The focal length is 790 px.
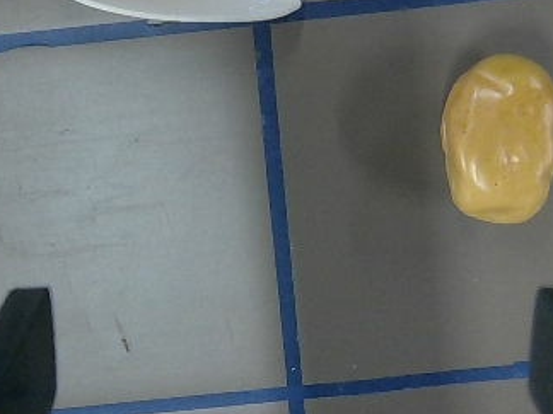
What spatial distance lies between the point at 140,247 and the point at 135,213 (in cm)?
2.1

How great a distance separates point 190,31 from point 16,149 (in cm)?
12.0

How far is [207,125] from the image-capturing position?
0.45 m

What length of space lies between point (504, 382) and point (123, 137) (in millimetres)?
273

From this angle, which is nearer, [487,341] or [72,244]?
[72,244]

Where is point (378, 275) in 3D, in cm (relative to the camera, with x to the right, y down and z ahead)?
(6.0, 4.0, 47.7)

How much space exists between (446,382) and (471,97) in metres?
0.18

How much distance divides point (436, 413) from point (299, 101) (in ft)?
0.69

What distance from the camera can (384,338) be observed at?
1.598 ft

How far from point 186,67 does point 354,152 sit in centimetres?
10.8

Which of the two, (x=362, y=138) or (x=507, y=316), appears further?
(x=507, y=316)

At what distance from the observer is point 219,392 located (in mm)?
488

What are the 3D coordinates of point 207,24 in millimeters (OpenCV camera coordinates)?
(-38, -101, 429)

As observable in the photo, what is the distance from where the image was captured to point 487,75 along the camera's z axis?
435 millimetres

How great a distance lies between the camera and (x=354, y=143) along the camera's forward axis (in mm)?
456

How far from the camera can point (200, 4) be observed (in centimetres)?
42.1

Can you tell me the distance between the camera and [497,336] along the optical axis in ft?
1.61

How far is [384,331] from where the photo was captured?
19.13 inches

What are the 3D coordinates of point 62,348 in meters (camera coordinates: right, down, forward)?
(-0.127, 0.084, 0.472)

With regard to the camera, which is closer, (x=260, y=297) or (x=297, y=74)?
(x=297, y=74)

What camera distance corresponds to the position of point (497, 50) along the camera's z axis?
1.476ft
